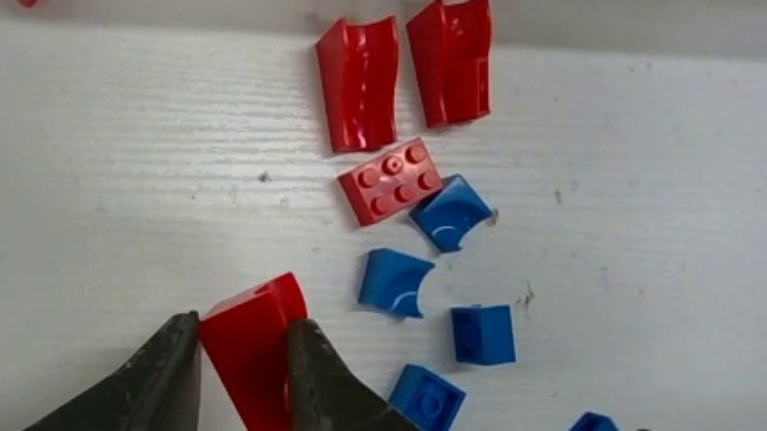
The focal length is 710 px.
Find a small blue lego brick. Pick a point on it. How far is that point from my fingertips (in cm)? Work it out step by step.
Where the fingertips would meet: at (255, 333), depth ≈ 14.9 cm
Small blue lego brick: at (429, 401), depth ≈ 19.5 cm
Forward = object depth - fingertip depth = 19.5 - 14.9 = 4.6 cm
Right of the fingertips ≈ 4.6 cm
Down from the fingertips ≈ 2.4 cm
Straight-line distance = √(forward² + right² + down²) = √(4.6² + 4.6² + 2.4²) = 6.9 cm
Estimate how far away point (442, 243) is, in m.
0.201
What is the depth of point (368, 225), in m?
0.199
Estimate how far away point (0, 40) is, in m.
0.176
